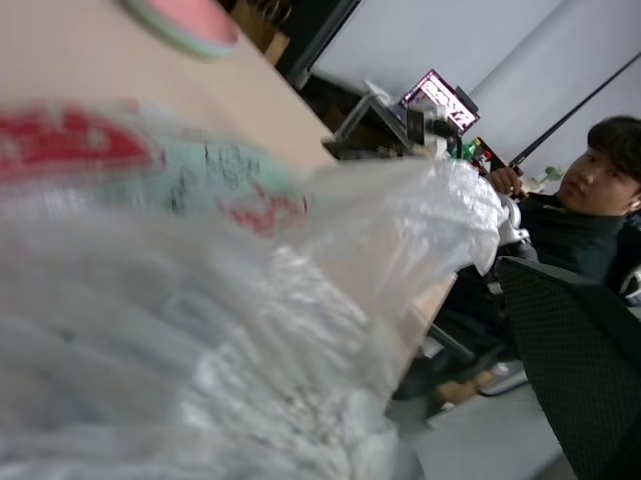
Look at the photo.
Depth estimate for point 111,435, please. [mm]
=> About 132 mm from the camera.
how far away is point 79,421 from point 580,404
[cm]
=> About 14.1 cm apart.
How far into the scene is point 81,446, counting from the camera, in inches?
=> It's roughly 5.0 in from the lens.
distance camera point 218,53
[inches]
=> It's about 22.9 in away.
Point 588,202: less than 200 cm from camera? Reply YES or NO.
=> YES
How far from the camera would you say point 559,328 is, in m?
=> It's roughly 0.074 m from the lens.
